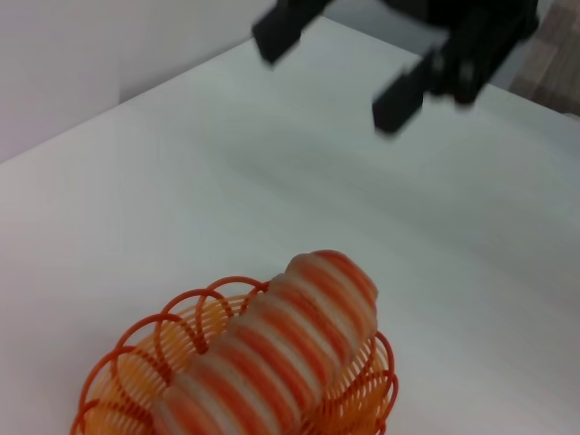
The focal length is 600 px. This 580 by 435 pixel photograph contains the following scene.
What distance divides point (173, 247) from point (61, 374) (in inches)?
4.71

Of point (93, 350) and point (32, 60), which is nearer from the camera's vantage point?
point (93, 350)

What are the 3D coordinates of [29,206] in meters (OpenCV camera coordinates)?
(-0.181, -0.008, 0.421)

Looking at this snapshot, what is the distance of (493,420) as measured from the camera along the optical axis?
36.7 centimetres

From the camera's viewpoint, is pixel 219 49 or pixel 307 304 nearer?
pixel 307 304

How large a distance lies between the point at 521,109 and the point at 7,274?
23.01 inches

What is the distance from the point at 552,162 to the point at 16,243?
51.4 centimetres

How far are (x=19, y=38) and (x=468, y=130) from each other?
44.3cm

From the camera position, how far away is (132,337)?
0.357m

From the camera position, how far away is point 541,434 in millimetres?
367

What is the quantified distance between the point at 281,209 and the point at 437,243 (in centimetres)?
12.8

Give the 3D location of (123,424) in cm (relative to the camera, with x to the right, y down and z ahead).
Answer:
(-7.8, 9.7, 28.4)

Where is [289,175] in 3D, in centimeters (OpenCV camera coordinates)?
(0.0, -3.6, 51.6)

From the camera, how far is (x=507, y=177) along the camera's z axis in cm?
59.0

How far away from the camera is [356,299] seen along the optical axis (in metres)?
0.289

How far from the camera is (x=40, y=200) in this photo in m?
0.429

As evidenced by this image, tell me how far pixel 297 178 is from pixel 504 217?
0.610ft

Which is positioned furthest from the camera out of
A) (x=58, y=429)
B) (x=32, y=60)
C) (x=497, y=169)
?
(x=497, y=169)

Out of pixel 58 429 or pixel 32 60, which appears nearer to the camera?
pixel 58 429

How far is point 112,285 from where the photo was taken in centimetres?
38.3

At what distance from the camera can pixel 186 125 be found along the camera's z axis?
0.542 metres

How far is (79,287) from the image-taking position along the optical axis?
0.377 metres

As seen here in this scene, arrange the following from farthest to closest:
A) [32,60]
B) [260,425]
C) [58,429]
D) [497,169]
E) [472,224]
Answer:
[497,169] → [472,224] → [32,60] → [58,429] → [260,425]
